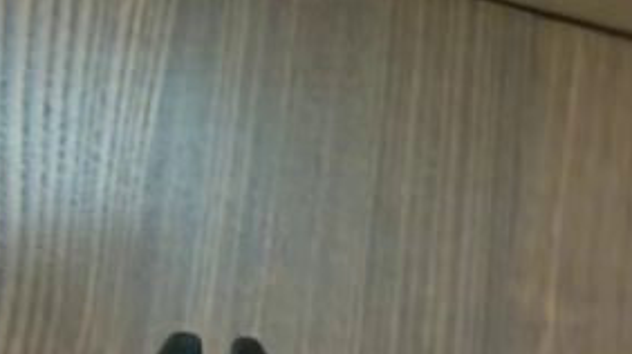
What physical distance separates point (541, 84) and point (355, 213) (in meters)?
0.083

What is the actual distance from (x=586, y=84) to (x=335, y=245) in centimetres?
10.9

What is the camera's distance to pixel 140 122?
218mm

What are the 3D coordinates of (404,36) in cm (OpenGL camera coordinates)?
(2.9, 4.7, -24.7)

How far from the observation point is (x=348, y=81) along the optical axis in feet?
0.788

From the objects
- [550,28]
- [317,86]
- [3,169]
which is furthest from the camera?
[550,28]

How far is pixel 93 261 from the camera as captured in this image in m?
0.212

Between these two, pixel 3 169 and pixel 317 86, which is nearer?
pixel 3 169

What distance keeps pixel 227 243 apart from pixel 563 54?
13.6 centimetres

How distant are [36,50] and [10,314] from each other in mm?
78

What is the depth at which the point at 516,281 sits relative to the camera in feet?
0.831

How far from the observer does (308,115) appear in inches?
9.26

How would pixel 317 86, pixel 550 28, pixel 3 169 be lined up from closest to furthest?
1. pixel 3 169
2. pixel 317 86
3. pixel 550 28

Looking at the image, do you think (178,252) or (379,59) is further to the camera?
(379,59)

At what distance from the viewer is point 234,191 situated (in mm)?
226

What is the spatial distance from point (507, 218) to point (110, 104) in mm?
136

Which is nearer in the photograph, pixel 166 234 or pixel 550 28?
pixel 166 234

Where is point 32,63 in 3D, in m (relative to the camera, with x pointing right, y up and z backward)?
(-0.086, 0.034, -0.209)

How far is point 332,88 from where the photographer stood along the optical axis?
238 millimetres

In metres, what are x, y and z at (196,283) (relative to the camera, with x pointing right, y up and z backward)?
(-0.037, -0.032, -0.221)

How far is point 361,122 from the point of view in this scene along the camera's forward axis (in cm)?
24.1

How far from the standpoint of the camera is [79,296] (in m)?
0.210

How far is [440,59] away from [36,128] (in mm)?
134
